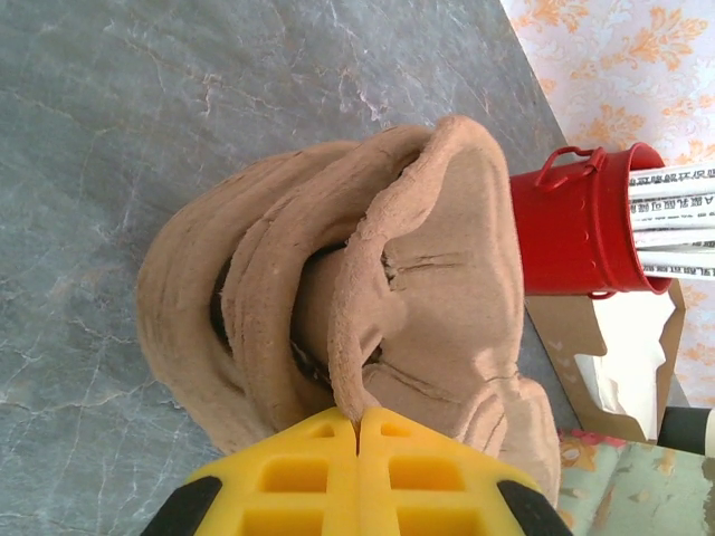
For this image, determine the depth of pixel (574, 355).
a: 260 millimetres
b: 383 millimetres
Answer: b
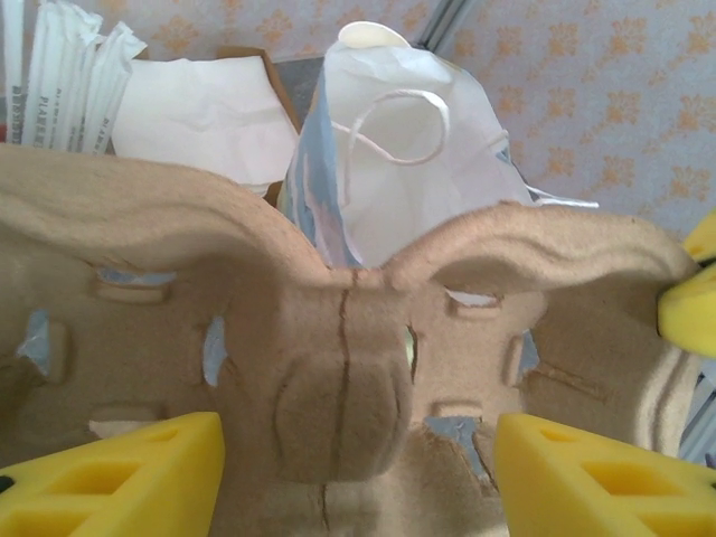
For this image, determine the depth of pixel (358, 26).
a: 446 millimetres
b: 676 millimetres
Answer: a
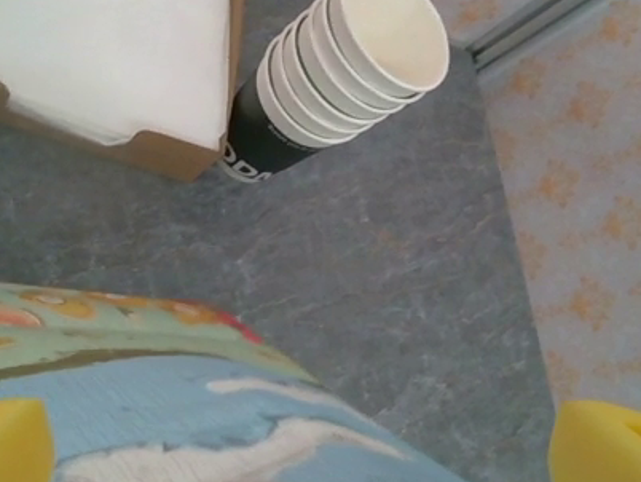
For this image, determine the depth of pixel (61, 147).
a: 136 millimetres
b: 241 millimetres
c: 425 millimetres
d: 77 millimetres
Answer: c
